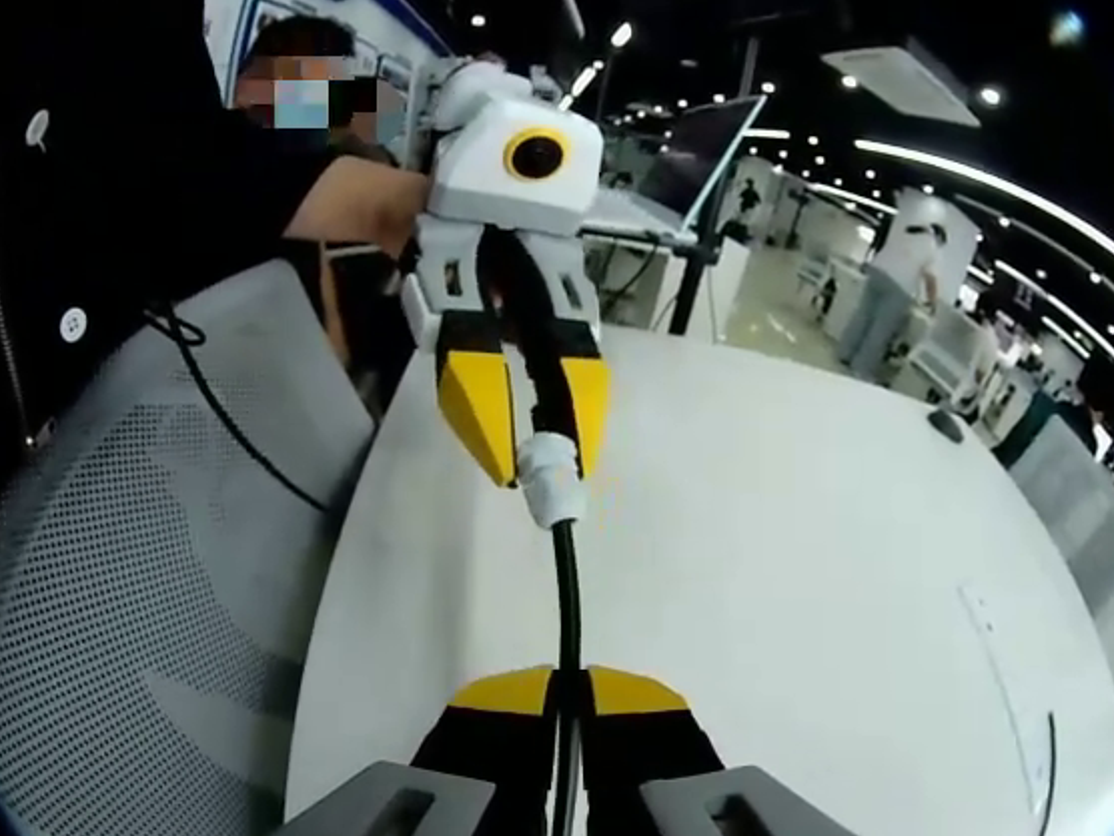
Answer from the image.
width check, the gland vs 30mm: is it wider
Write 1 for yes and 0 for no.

0

